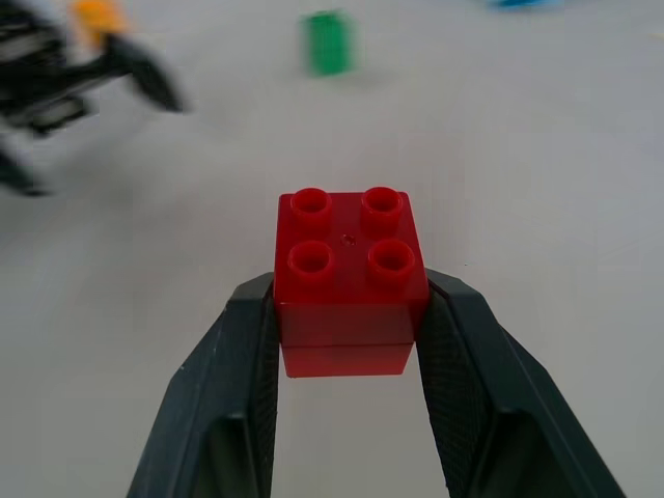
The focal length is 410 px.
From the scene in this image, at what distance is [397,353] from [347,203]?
3.7 cm

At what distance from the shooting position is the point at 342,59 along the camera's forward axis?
35.0 cm

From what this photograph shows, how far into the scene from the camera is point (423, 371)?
0.279 feet

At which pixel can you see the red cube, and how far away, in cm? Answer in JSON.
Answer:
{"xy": [351, 280], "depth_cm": 8.3}

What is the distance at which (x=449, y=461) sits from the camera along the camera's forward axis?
70 mm

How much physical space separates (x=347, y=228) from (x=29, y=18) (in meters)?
0.222

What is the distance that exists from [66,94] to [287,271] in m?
0.227

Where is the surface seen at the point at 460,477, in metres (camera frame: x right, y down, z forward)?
(0.022, 0.038, 0.066)

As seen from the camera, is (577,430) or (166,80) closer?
(577,430)

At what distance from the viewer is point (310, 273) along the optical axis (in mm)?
79

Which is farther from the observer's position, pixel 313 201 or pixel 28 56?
pixel 28 56

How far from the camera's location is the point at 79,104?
0.802ft

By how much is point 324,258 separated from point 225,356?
2.9cm

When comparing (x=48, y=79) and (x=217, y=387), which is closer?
(x=217, y=387)

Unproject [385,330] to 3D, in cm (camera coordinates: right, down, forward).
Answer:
(1.3, 1.8, 8.7)

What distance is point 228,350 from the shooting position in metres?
0.065

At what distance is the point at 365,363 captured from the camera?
0.098 metres

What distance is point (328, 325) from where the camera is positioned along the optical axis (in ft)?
0.279
